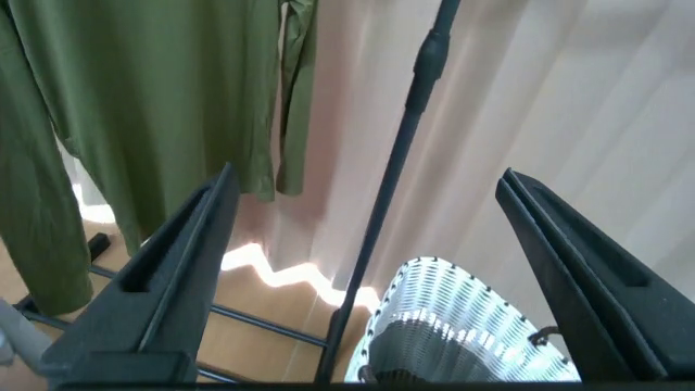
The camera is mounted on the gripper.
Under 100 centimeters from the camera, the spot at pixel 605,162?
yes
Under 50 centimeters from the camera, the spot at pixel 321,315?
no
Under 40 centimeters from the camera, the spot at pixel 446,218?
no
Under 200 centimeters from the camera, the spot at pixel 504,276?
yes
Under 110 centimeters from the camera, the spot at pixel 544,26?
yes
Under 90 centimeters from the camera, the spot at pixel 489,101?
yes
